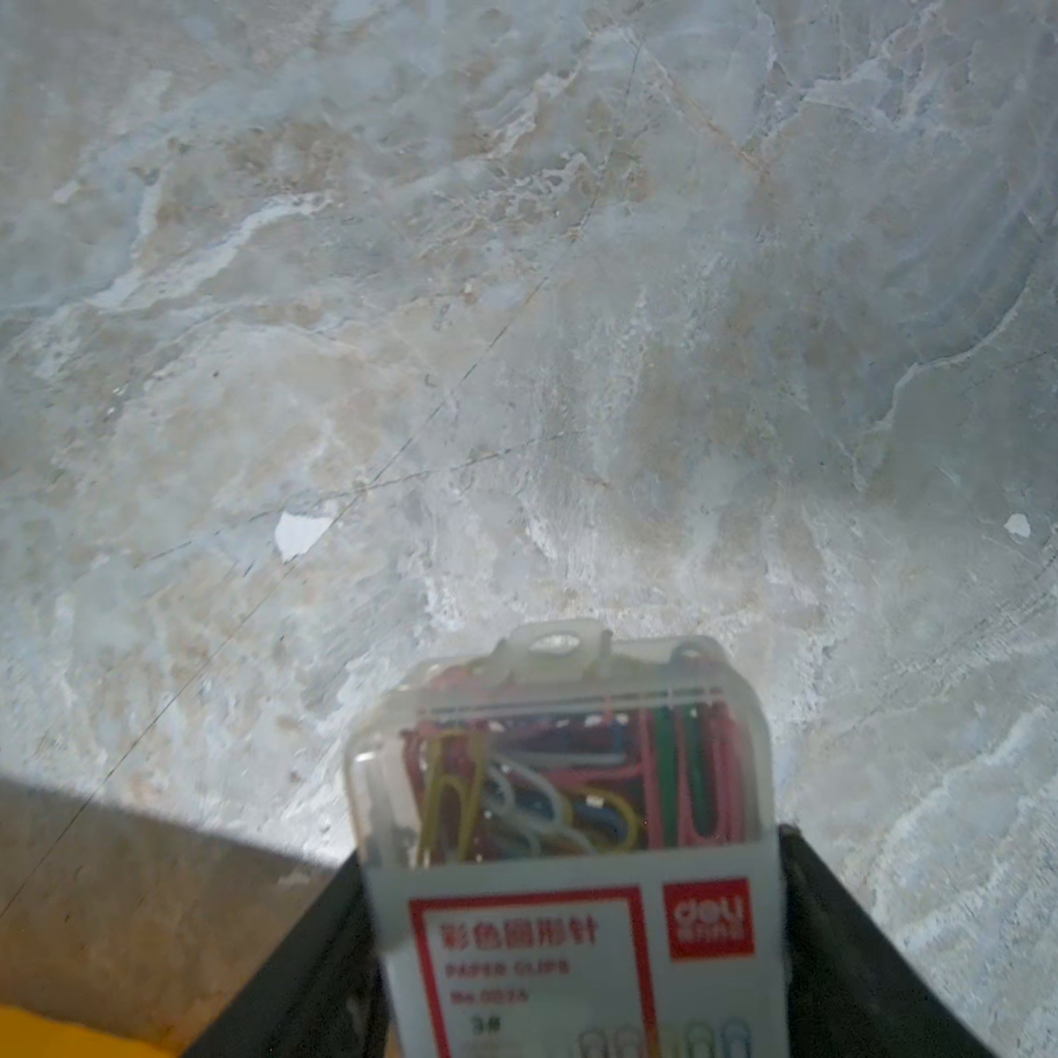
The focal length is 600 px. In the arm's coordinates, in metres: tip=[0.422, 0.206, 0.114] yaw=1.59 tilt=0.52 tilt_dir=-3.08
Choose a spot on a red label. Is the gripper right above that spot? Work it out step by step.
Red label: pixel (707, 909)
Where the gripper would land: (574, 863)
Error right in the picture ≈ 0.017 m
Error up in the picture ≈ 0.006 m, ignoring height (the point only appears below the landing spot because of the viewpoint)
Picture right, in the arm's axes = (cos(yaw), sin(yaw)) = (cos(1.59), sin(1.59)) = (-0.019, 1.000)
Picture up, in the arm's axes = (-sin(yaw), cos(yaw)) = (-1.000, -0.019)
Move = error right × picture right + error up × picture up = 0.017 × (-0.019, 1.000) + 0.006 × (-1.000, -0.019) = (-0.006, 0.017) m
Goal = tip + move = (0.422, 0.206) + (-0.006, 0.017) = (0.416, 0.223) m
Length of the move = √((-0.006)² + 0.017²) = 0.018 m
Lined up (within 0.02 m)? 0.018 < 0.02, so yes
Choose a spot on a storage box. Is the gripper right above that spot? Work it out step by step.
Storage box: pixel (536, 942)
Where the gripper would land: (574, 863)
Error right in the picture ≈ -0.004 m
Error up in the picture ≈ 0.001 m
Picture right, in the arm's axes = (cos(yaw), sin(yaw)) = (cos(1.59), sin(1.59)) = (-0.019, 1.000)
Picture up, in the arm's axes = (-sin(yaw), cos(yaw)) = (-1.000, -0.019)
Move = error right × picture right + error up × picture up = -0.004 × (-0.019, 1.000) + 0.001 × (-1.000, -0.019) = (-0.001, -0.004) m
Goal = tip + move = (0.422, 0.206) + (-0.001, -0.004) = (0.421, 0.202) m
Length of the move = √((-0.001)² + (-0.004)²) = 0.004 m
Lined up (within 0.02 m)? 0.004 < 0.02, so yes
